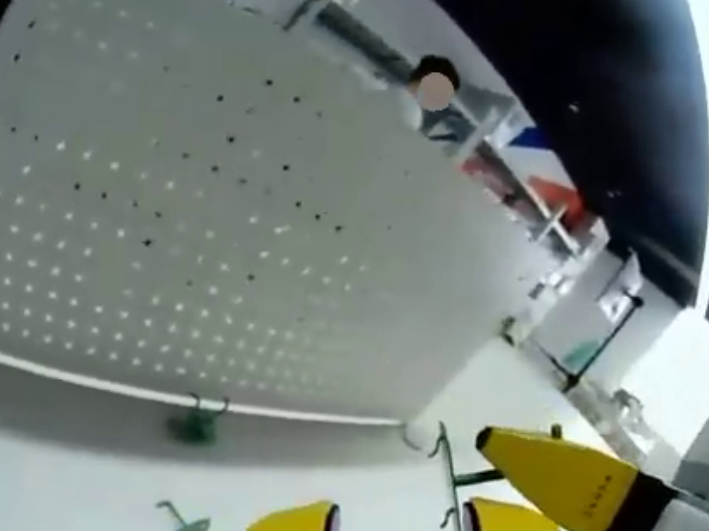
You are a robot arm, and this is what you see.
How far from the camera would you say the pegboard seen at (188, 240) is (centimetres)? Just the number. 28.8
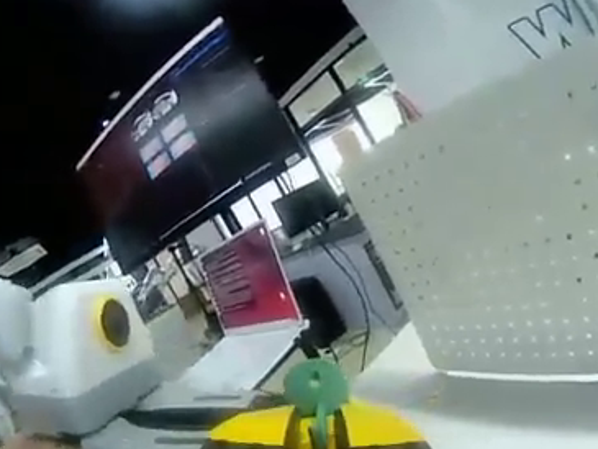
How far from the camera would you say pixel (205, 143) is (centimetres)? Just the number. 67.9
